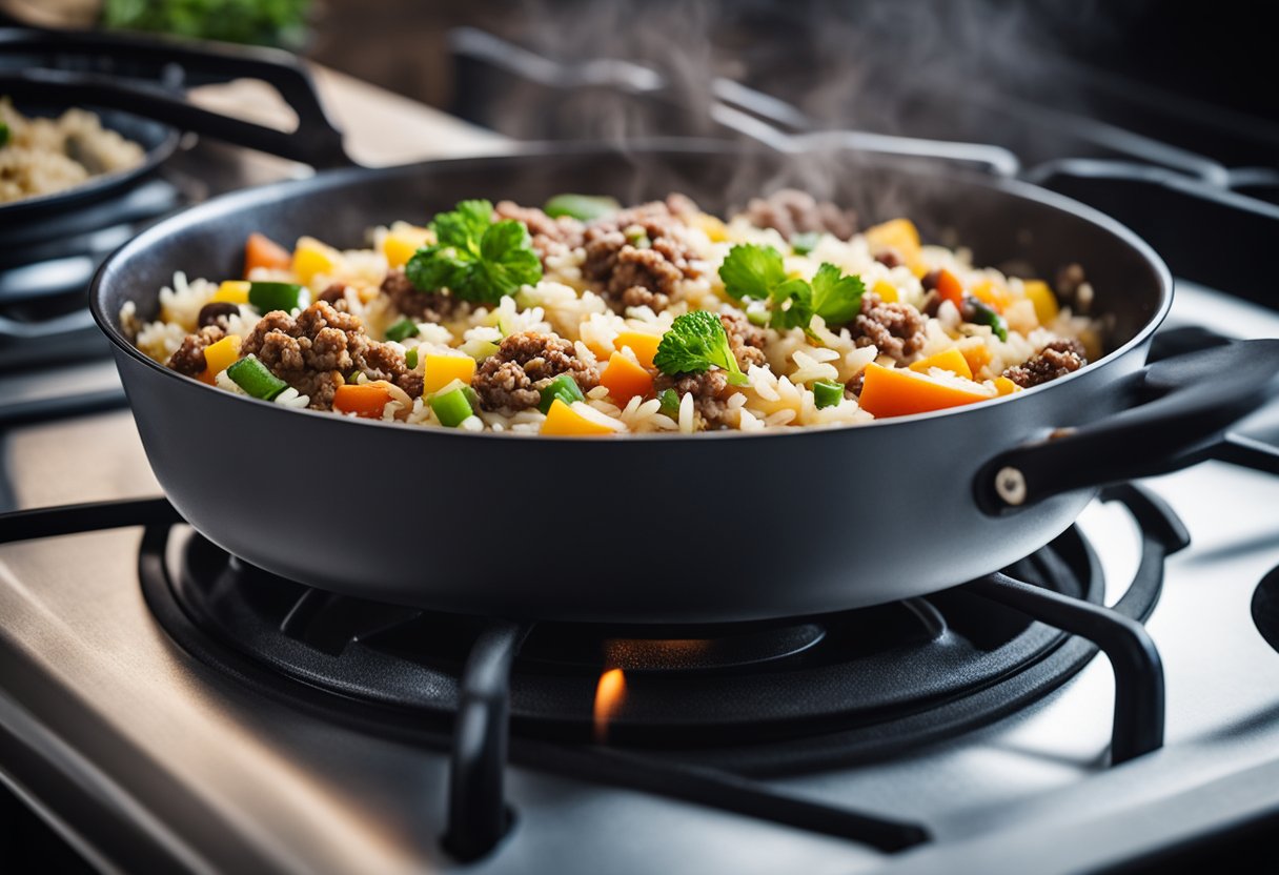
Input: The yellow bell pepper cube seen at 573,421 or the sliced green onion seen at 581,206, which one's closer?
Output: The yellow bell pepper cube is closest.
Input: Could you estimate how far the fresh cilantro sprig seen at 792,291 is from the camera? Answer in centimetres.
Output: Approximately 53.2cm.
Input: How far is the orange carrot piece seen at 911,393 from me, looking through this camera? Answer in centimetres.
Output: It's 49.5cm away.
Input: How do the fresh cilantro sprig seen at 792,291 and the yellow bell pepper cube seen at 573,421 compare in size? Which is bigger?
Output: Larger one: the fresh cilantro sprig.
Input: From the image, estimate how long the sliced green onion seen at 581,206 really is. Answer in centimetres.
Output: Roughly 2.3cm.
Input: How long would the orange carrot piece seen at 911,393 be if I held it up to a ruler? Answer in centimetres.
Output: Approximately 3.1cm.
